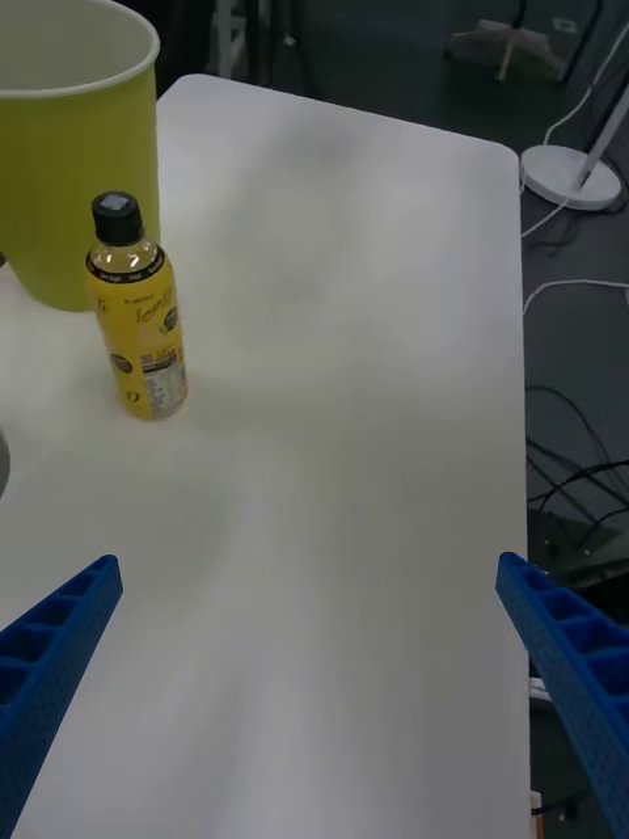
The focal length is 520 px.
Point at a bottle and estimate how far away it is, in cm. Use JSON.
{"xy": [140, 333], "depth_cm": 38.9}
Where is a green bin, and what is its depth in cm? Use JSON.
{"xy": [79, 169], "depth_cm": 42.1}
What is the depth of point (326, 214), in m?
0.711
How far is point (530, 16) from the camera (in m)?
3.344
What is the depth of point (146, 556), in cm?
40.9
